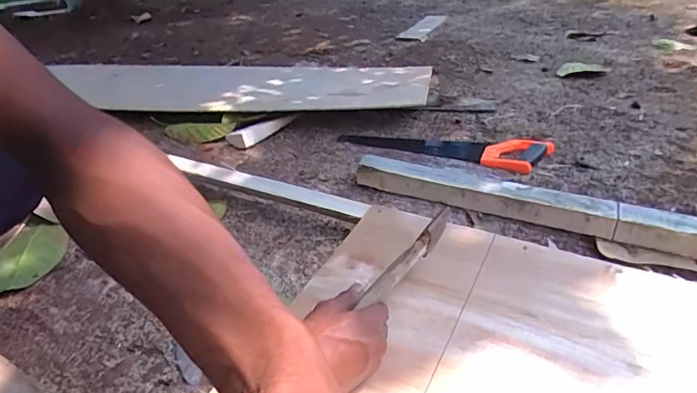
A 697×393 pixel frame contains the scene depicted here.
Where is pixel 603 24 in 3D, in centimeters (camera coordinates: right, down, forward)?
(112.6, -75.6, 201.4)

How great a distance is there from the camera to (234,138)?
3.535ft

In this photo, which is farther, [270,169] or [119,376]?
[270,169]

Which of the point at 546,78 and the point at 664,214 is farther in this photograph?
the point at 546,78

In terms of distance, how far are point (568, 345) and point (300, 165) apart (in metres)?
0.652

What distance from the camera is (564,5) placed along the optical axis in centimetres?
237.7

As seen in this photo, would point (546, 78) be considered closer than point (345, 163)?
No

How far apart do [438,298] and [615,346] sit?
18.9 centimetres

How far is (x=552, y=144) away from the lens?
3.232 feet

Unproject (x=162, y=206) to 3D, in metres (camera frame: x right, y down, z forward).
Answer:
(-0.111, 0.006, 0.272)

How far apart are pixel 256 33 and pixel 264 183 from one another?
1506mm

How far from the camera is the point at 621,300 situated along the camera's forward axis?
52.1 centimetres

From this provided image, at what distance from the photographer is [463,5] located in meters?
2.373

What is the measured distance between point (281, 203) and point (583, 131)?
28.75 inches

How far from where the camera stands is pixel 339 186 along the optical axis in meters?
0.919

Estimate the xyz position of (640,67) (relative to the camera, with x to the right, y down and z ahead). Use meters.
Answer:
(0.930, -0.410, 1.457)

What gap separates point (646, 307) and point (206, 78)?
1518mm

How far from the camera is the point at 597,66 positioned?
4.565ft

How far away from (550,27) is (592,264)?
154.3 centimetres

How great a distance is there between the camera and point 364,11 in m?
2.586

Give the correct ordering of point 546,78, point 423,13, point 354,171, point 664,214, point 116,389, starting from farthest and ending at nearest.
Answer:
point 423,13 > point 546,78 > point 354,171 > point 664,214 > point 116,389

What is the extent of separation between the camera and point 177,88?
1.697 metres

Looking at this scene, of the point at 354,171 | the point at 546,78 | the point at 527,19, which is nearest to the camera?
the point at 354,171
